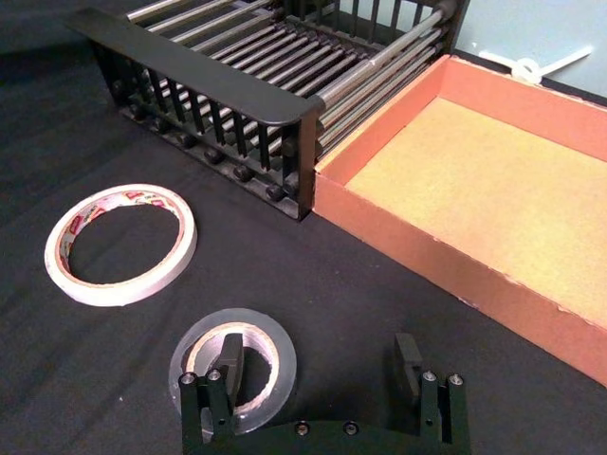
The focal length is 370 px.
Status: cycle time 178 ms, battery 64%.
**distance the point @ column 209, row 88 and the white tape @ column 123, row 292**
12.7 cm.

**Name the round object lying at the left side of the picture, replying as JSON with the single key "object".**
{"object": "roll of tape"}

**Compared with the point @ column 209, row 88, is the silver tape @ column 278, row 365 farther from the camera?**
No.

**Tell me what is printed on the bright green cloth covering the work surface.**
The cloth is black, with no visible print.

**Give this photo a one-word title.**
Workspace

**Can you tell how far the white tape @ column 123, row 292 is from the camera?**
21.6 cm.

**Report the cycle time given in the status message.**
178 ms

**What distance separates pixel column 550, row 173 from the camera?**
29.5 cm.

